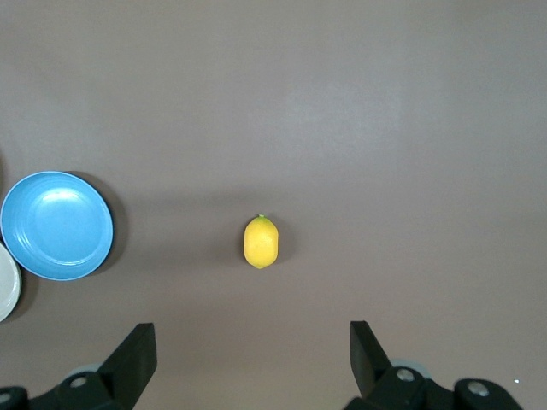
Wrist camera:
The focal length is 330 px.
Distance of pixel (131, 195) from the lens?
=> About 23.4 inches
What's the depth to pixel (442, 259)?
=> About 23.9 inches
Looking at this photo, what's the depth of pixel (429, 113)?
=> About 22.3 inches
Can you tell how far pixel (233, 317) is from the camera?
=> About 24.8 inches
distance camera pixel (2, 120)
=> About 22.6 inches
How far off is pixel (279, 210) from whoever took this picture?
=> About 23.5 inches
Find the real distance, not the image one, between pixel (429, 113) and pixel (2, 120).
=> About 29.3 inches
